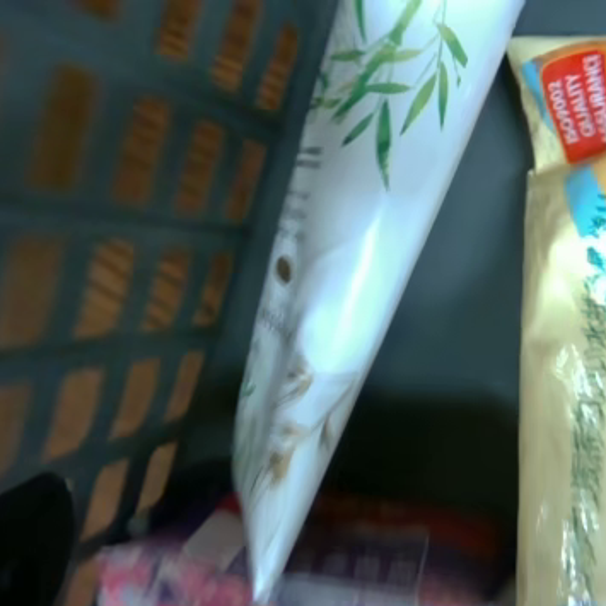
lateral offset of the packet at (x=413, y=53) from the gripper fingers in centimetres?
1.5 cm to the right.
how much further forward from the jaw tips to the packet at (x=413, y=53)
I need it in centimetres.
7.5 cm.
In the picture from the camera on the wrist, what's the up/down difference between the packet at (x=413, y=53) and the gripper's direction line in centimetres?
6.9 cm up.
